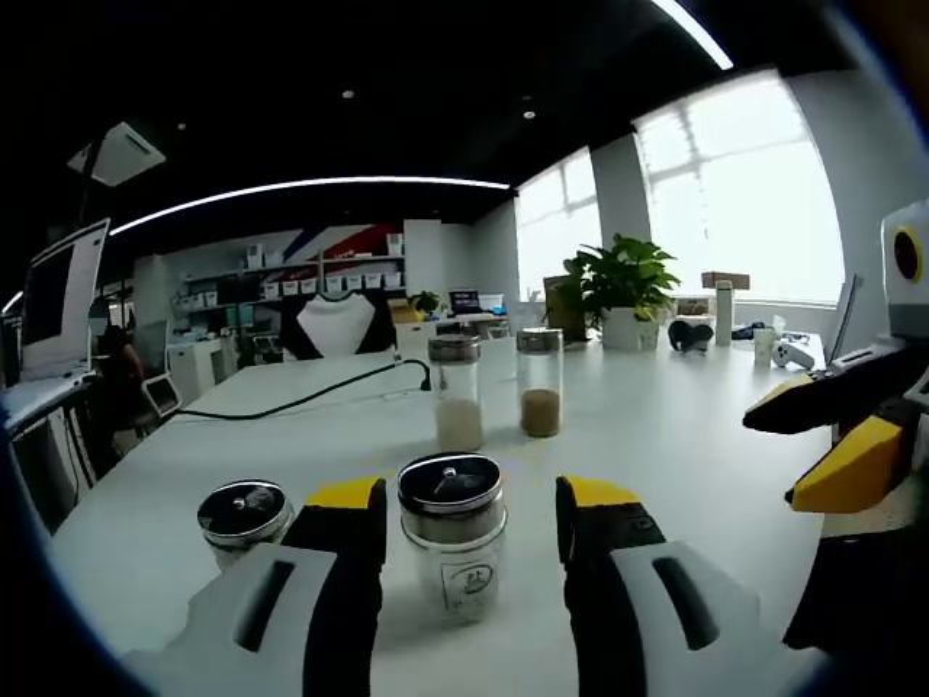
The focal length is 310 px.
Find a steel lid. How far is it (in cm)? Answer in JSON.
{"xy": [450, 482], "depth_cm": 10.8}
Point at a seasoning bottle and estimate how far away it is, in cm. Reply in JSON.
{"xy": [540, 355], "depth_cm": 32.4}
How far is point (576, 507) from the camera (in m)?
0.07
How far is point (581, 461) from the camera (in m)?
0.27
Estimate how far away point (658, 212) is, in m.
2.13
